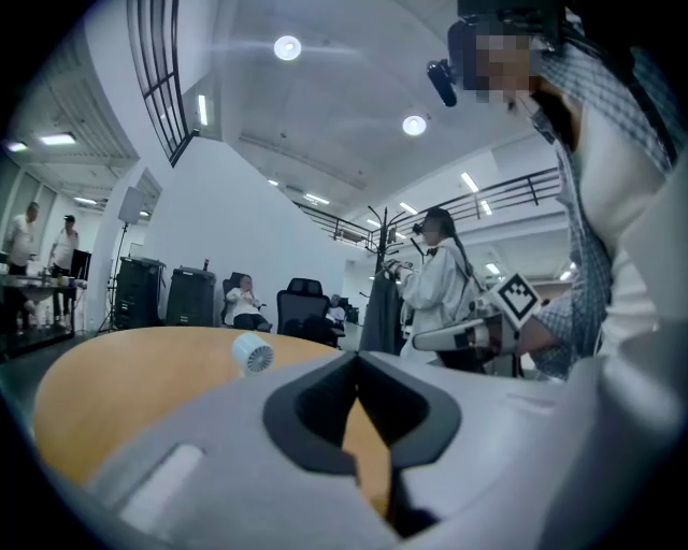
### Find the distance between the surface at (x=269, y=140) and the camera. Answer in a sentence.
The z-distance from the camera to the surface at (x=269, y=140) is 2.76m.

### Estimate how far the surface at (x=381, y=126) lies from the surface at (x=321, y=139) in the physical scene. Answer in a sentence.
The real-world distance between the surface at (x=321, y=139) and the surface at (x=381, y=126) is approximately 1.22m.

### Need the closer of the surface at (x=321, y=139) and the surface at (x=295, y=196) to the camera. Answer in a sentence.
When the surface at (x=321, y=139) and the surface at (x=295, y=196) are compared by distance to the camera, the closer is the surface at (x=321, y=139).

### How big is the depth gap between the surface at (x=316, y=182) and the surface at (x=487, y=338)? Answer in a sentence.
Taking the surface at (x=487, y=338) as the reference, the surface at (x=316, y=182) is farther away by 3.67m.

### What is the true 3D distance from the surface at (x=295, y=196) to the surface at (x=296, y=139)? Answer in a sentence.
A string stretched from the surface at (x=295, y=196) to the surface at (x=296, y=139) would measure 1.67m.

